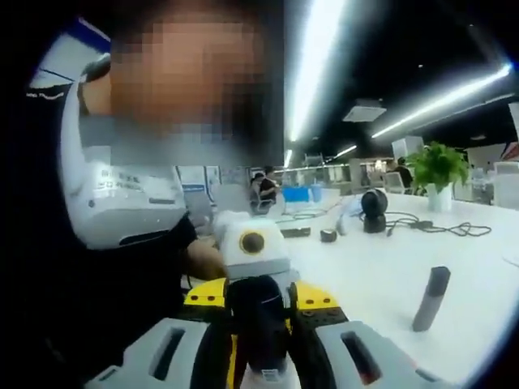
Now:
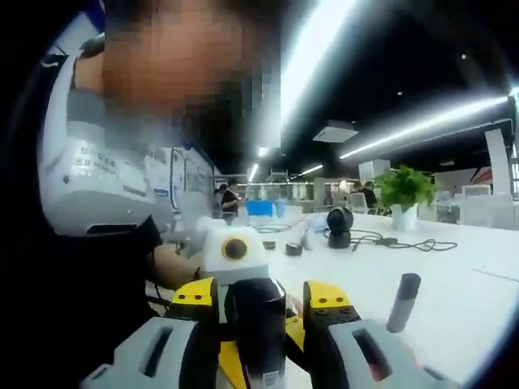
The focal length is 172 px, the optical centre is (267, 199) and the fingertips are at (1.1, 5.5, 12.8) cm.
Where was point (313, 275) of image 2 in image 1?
[345, 262]
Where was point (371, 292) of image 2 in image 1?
[402, 282]
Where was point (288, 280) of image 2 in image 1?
[320, 269]
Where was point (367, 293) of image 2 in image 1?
[399, 284]
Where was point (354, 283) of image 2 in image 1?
[387, 272]
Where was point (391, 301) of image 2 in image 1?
[421, 294]
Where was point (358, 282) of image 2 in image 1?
[390, 271]
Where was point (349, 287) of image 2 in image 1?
[379, 276]
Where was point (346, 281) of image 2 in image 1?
[379, 270]
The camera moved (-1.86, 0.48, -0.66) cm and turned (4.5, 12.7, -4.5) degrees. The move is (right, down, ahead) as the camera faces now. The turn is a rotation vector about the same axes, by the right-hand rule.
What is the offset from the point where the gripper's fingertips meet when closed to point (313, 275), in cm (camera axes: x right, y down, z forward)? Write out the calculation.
In image 1: (345, 262)
Lens distortion: too large to triangulate
Estimated depth: about 35.0 cm
Right of the camera: about 10.3 cm
Down from the camera: about 16.9 cm
From the fingertips = (right, down, depth) - fingertips = (10.3, 16.9, 35.0) - (1.1, 5.5, 12.8) = (9.2, 11.4, 22.2) cm
Would the fingertips close on that exact spot? no
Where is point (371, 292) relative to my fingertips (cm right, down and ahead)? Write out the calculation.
In image 1: (402, 282)
Lens distortion: too large to triangulate
Estimated depth: about 23.6 cm
Right of the camera: about 18.9 cm
Down from the camera: about 16.8 cm
From the fingertips = (right, down, depth) - fingertips = (18.9, 16.8, 23.6) - (1.1, 5.5, 12.8) = (17.8, 11.3, 10.8) cm
Would the fingertips close on that exact spot? no
